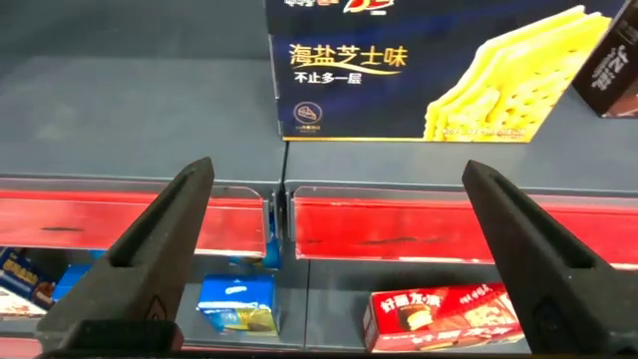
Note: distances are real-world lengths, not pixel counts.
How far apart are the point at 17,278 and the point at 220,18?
0.473 m

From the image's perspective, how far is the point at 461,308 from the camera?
0.444 metres

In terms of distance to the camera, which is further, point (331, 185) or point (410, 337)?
point (410, 337)

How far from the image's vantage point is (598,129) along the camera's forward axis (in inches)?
8.81

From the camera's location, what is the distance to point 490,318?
43.6cm

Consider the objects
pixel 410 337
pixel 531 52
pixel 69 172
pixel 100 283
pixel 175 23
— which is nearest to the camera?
pixel 100 283

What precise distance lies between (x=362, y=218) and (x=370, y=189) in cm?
1.8

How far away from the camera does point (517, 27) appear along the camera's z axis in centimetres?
15.7

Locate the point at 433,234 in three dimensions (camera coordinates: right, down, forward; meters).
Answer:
(0.070, 0.034, 0.196)

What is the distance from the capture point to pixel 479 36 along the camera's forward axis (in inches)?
6.35

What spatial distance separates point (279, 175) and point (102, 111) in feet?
0.489

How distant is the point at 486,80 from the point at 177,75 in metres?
0.229

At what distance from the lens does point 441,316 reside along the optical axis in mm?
439

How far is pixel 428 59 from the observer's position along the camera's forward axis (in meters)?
0.171

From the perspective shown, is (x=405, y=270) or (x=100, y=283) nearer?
(x=100, y=283)

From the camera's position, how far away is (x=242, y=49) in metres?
0.290

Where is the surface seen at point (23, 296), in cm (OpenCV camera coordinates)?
(-42.7, 17.2, 47.0)
